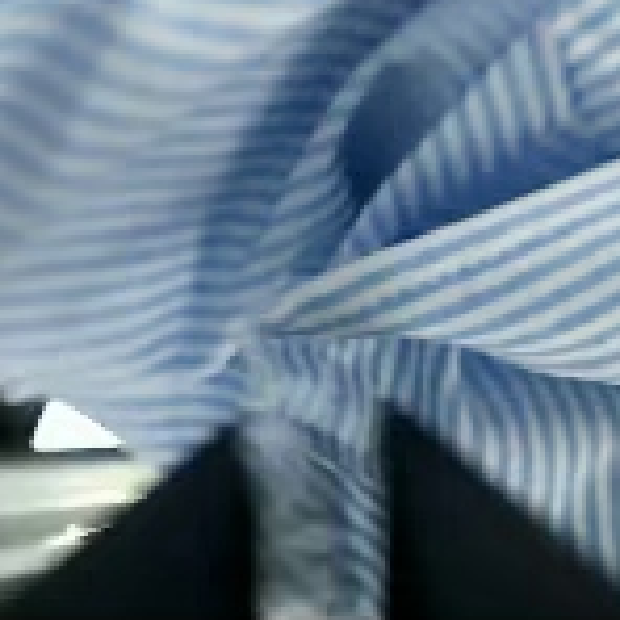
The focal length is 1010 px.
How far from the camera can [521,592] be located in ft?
0.363

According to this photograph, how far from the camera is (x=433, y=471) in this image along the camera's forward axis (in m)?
0.140

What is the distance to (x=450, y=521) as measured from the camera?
12.9 centimetres

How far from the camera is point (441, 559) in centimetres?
13.0

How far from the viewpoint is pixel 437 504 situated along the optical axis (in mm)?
134

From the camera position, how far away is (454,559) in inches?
4.95

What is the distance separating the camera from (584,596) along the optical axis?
11.0 cm
